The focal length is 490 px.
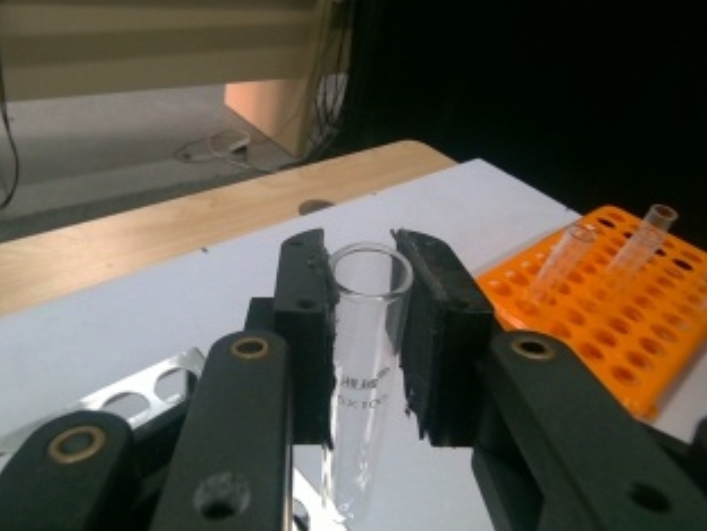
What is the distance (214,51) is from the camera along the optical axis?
1539mm

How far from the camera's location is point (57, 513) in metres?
0.05

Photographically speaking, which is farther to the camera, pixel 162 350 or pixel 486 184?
pixel 486 184

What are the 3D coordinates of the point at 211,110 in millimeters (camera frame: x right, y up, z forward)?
(-652, 713, 2208)

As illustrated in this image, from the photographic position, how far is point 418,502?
0.868 ft

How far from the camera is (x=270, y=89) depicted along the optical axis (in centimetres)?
195.6

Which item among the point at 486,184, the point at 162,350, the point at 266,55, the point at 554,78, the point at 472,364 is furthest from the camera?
the point at 266,55

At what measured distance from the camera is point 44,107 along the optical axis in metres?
1.93

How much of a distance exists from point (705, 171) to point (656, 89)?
0.592 ft

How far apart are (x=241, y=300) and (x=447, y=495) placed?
18.3 cm

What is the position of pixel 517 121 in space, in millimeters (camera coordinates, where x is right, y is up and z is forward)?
(401, 355, 1248)

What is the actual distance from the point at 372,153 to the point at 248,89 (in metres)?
1.65

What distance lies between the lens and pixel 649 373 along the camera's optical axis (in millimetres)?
312

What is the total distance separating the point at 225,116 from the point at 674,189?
1753 mm

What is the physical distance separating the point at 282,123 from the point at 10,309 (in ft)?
5.79

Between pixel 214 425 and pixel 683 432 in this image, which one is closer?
pixel 214 425

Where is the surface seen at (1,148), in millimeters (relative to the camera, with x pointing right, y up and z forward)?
(-1235, 410, 1612)

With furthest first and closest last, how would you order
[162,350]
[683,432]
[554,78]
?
1. [554,78]
2. [683,432]
3. [162,350]

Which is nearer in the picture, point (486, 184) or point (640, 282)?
point (640, 282)

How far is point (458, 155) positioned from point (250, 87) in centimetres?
108.0

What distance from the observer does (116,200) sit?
1.53 meters

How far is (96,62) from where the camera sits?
132.0 cm

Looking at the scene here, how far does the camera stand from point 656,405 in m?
0.36
